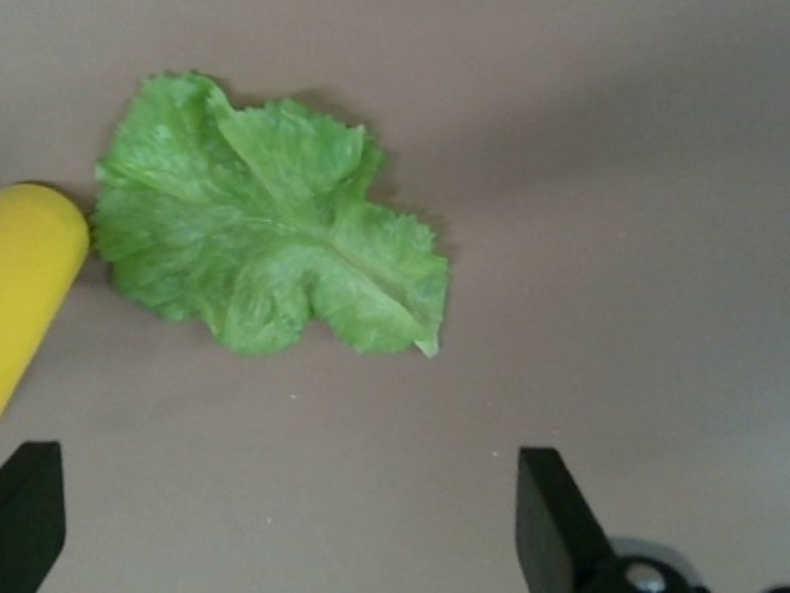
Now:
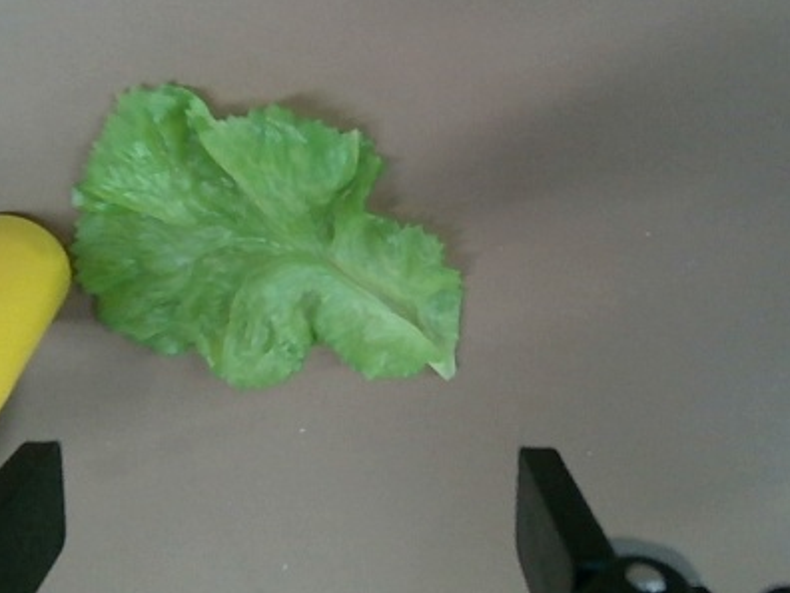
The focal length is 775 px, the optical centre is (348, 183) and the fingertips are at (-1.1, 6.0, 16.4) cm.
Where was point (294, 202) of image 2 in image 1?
[300, 188]
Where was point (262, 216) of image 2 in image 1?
[270, 199]
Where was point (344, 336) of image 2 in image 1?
[338, 312]
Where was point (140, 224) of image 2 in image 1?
[157, 200]
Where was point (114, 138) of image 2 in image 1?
[139, 120]
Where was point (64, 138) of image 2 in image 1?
[91, 117]
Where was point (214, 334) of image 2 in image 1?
[219, 304]
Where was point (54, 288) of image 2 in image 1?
[74, 255]
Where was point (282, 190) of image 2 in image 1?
[290, 177]
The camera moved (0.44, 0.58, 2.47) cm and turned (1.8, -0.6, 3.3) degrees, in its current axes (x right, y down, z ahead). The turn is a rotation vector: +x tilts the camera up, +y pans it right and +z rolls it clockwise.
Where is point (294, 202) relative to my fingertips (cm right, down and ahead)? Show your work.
In image 1: (300, 188)
Lens distortion: small
Without the rotation = (300, 188) rotated by (-1.8, 0.6, -3.3) degrees = (309, 215)
Disparity in x = 309 - 294 = 15 px
Pixels from centre = 309 - 348 = -39 px
Depth = (focal length * move right - pixels from centre * move ahead) / disparity = (775 * 0.44 - (-39) * 2.47) / 15 = (341 - (-96.33)) / 15 = 437.33 / 15 = 29.2 cm
Right of the camera = (x - centre x) * depth / focal length = (294 - 348) * 29.2 / 775 = -2.0 cm
Down from the camera = (y - centre y) * depth / focal length = (202 - 183) * 29.2 / 775 = 0.7 cm
From the fingertips = (right, down, depth) - fingertips = (-2.0, 0.7, 29.2) - (-1.1, 6.0, 16.4) = (-0.9, -5.3, 12.8) cm
Is that point where the fingertips would close? no
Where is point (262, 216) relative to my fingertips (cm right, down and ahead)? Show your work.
In image 1: (270, 199)
Lens distortion: small
Without the rotation = (270, 199) rotated by (-1.8, 0.6, -3.3) degrees = (280, 228)
Disparity in x = 280 - 262 = 18 px
Pixels from centre = 280 - 348 = -68 px
Depth = (focal length * move right - pixels from centre * move ahead) / disparity = (775 * 0.44 - (-68) * 2.47) / 18 = (341 - (-167.96)) / 18 = 508.96 / 18 = 28.3 cm
Right of the camera = (x - centre x) * depth / focal length = (262 - 348) * 28.3 / 775 = -3.1 cm
Down from the camera = (y - centre y) * depth / focal length = (216 - 183) * 28.3 / 775 = 1.2 cm
From the fingertips = (right, down, depth) - fingertips = (-3.1, 1.2, 28.3) - (-1.1, 6.0, 16.4) = (-2.0, -4.8, 11.9) cm
Is that point where the fingertips would close? no
